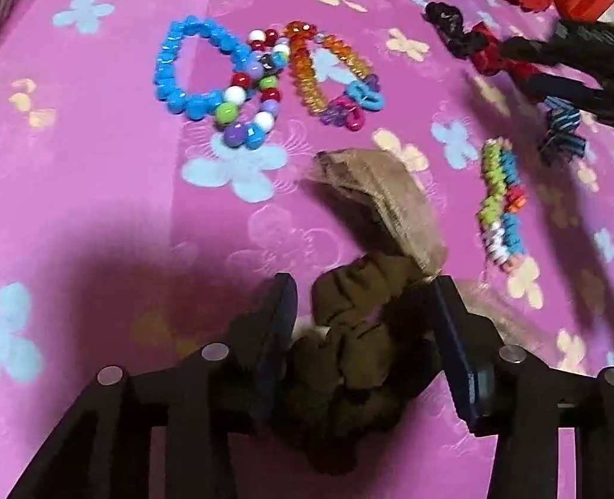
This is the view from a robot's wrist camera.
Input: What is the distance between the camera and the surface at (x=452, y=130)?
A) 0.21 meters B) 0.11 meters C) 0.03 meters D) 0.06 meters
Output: A) 0.21 meters
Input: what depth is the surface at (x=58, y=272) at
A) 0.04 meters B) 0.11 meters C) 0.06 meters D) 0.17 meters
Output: B) 0.11 meters
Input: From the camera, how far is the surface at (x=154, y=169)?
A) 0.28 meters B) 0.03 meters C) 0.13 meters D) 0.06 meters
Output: C) 0.13 meters
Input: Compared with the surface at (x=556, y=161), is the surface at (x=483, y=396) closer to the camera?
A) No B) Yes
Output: B) Yes
